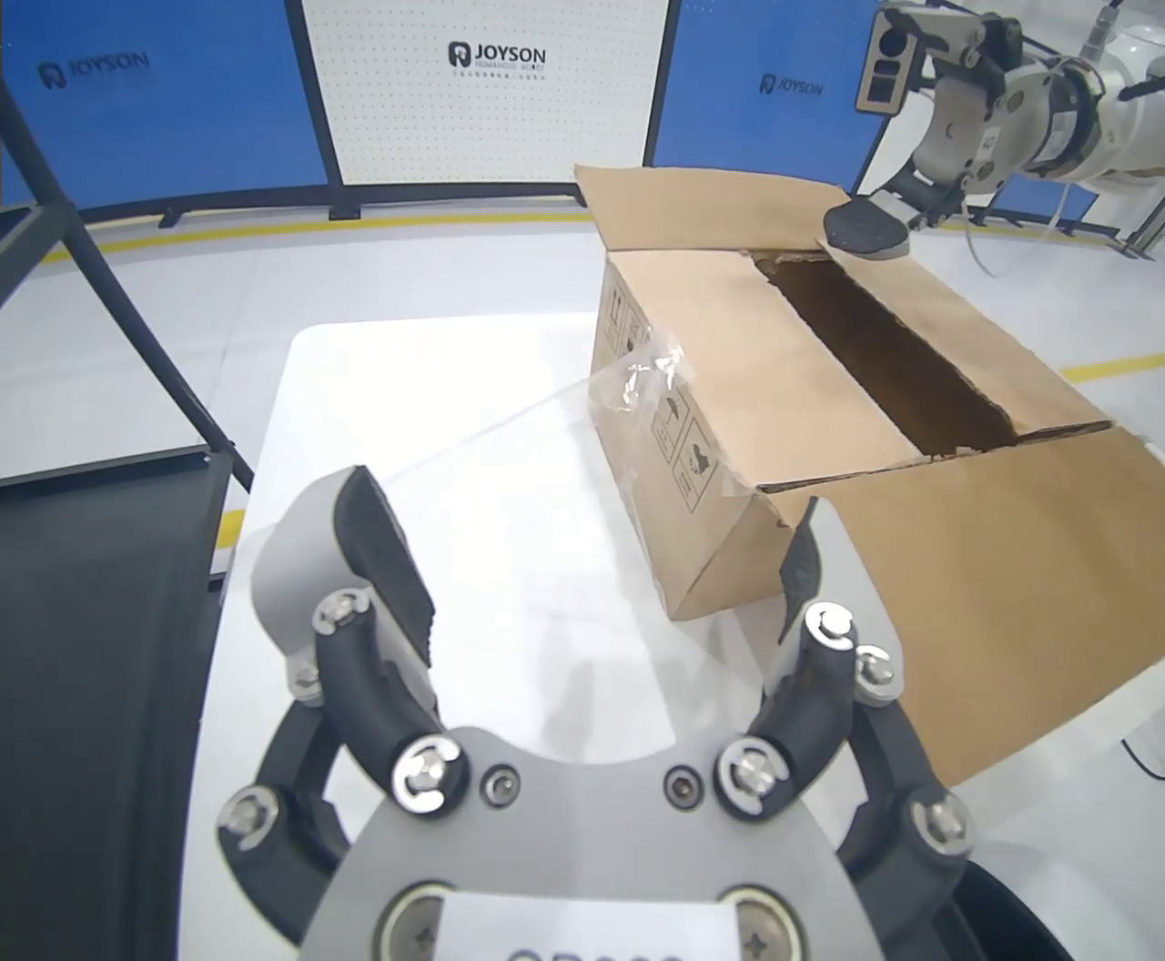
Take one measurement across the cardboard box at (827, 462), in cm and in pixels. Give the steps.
Actual size: about 32.5 cm
Edges: (700, 615), (964, 300)
Apparent size = sqrt((964 - 700)^2 + (615 - 300)^2) = 411 px
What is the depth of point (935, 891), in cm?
5.6
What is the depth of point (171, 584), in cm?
49.7
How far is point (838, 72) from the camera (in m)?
2.049
